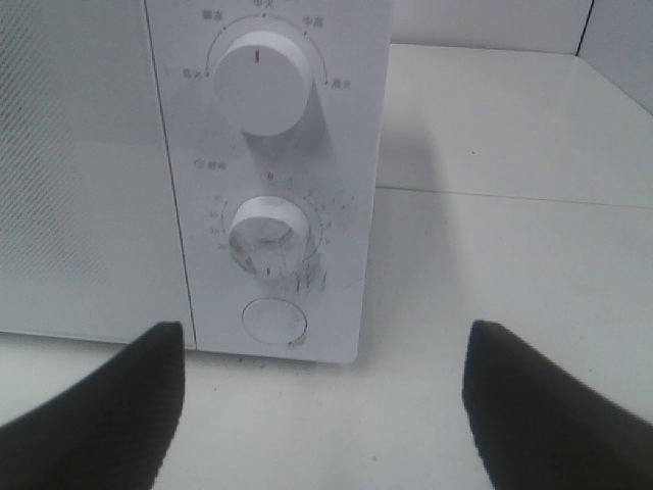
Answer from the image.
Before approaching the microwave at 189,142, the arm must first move 58 millimetres left and 26 millimetres up.
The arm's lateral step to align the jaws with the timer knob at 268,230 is 23 millimetres left.
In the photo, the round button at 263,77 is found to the left of the gripper.
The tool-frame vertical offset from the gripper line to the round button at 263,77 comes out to 56 millimetres up.
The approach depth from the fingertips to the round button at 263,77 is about 96 millimetres.
